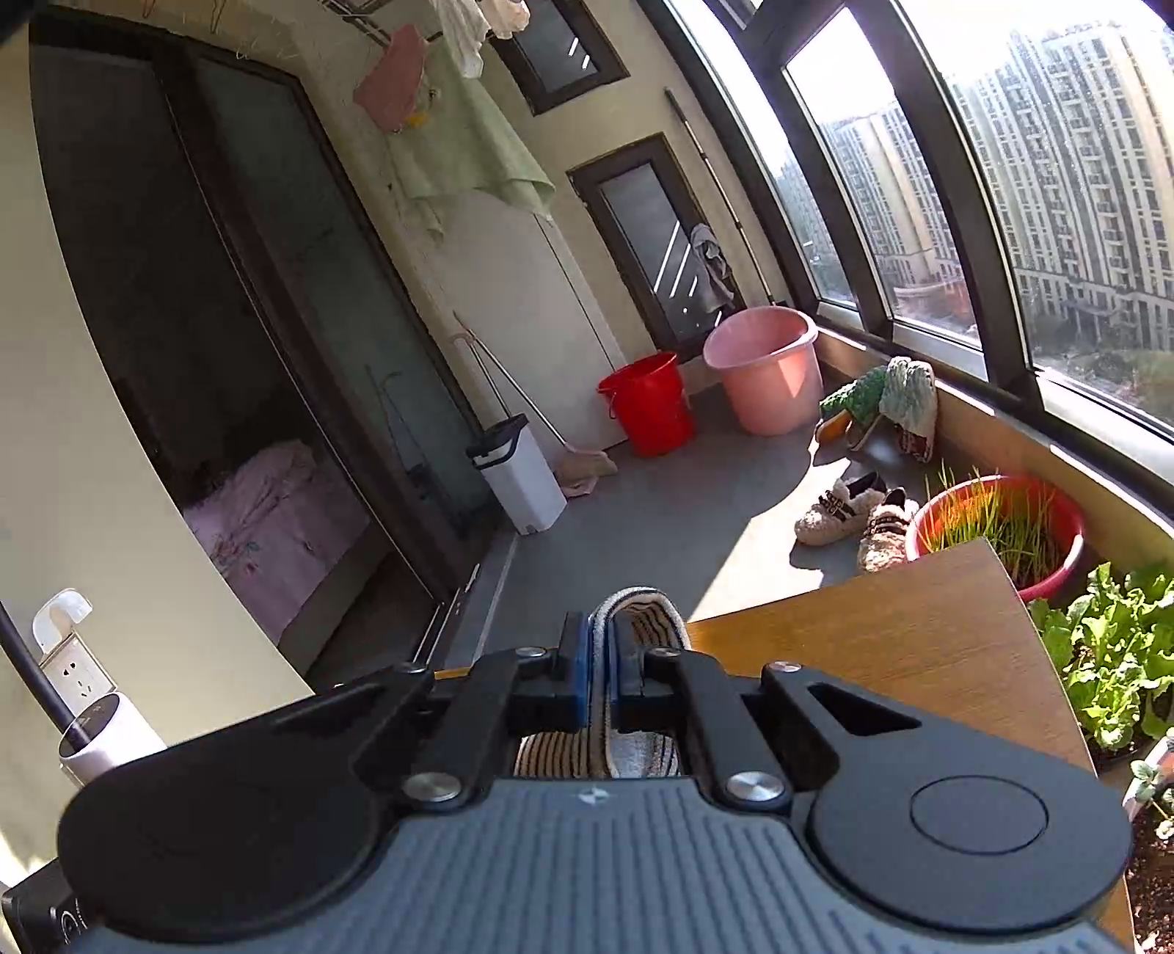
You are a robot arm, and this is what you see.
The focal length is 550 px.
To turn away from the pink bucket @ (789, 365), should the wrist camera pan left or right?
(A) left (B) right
A
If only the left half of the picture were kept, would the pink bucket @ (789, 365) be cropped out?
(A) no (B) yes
B
